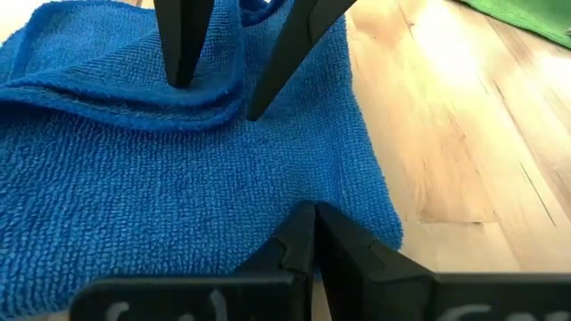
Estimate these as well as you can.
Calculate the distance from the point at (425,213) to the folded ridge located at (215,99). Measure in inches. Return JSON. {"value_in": 4.0}
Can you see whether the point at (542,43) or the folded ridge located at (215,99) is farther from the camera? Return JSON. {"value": "point at (542,43)"}
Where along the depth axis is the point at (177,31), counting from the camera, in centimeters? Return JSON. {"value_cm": 9.7}
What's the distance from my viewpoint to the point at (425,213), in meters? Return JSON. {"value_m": 0.128}
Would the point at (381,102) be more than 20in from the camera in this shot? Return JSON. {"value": false}
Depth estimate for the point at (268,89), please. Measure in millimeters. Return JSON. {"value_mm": 102}
